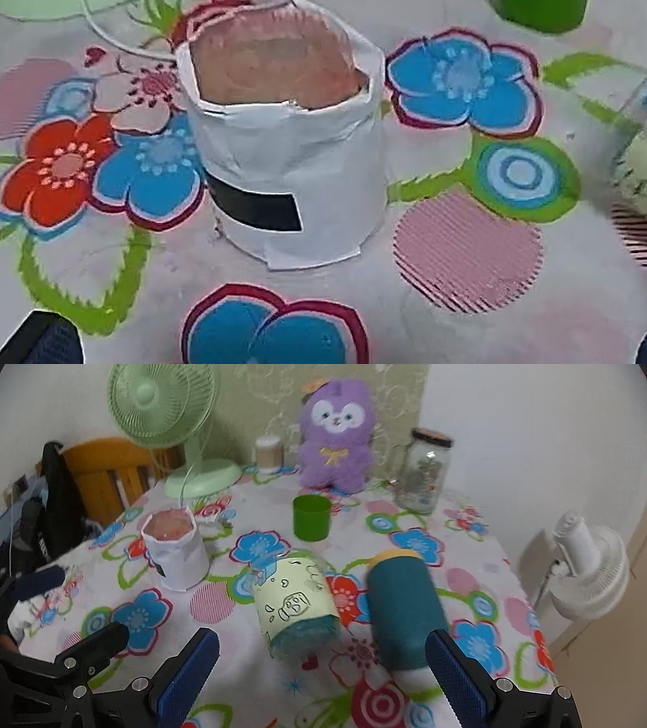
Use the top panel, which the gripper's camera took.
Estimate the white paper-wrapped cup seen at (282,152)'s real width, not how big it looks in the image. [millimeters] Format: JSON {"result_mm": 59}
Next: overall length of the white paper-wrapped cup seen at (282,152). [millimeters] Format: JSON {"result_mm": 94}
